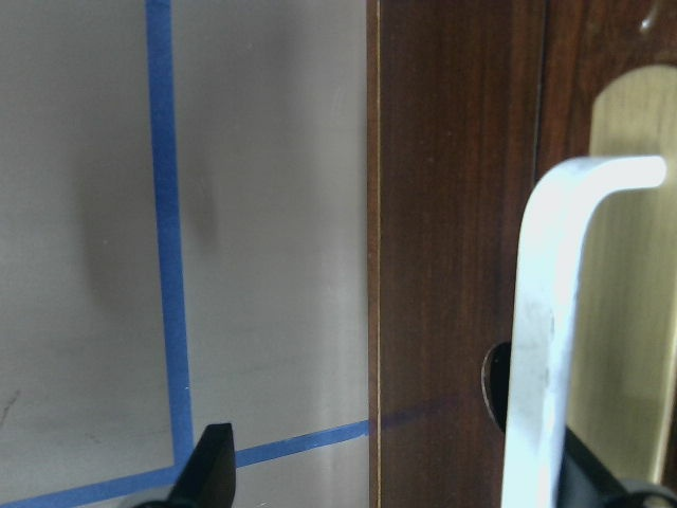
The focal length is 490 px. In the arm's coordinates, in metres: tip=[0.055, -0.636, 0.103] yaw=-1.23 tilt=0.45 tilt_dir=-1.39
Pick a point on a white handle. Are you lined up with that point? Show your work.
White handle: pixel (538, 318)
Where the gripper would land: (275, 332)
Error right in the picture ≈ 0.015 m
Error up in the picture ≈ 0.050 m
Picture right, in the arm's axes = (cos(yaw), sin(yaw)) = (cos(-1.23), sin(-1.23)) = (0.334, -0.942)
Picture up, in the arm's axes = (-sin(yaw), cos(yaw)) = (0.942, 0.334)
Move = error right × picture right + error up × picture up = 0.015 × (0.334, -0.942) + 0.050 × (0.942, 0.334) = (0.052, 0.003) m
Target = tip + move = (0.055, -0.636) + (0.052, 0.003) = (0.107, -0.633) m
Length of the move = √(0.052² + 0.003²) = 0.052 m
Lined up (within 0.02 m)? 0.052 ≥ 0.02, so no
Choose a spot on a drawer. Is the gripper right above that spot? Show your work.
Drawer: pixel (569, 96)
Where the gripper would land: (275, 332)
Error right in the picture ≈ 0.055 m
Error up in the picture ≈ 0.105 m
Picture right, in the arm's axes = (cos(yaw), sin(yaw)) = (cos(-1.23), sin(-1.23)) = (0.334, -0.942)
Picture up, in the arm's axes = (-sin(yaw), cos(yaw)) = (0.942, 0.334)
Move = error right × picture right + error up × picture up = 0.055 × (0.334, -0.942) + 0.105 × (0.942, 0.334) = (0.117, -0.017) m
Target = tip + move = (0.055, -0.636) + (0.117, -0.017) = (0.172, -0.653) m
Length of the move = √(0.117² + (-0.017)²) = 0.118 m
Lined up (within 0.02 m)? 0.118 ≥ 0.02, so no
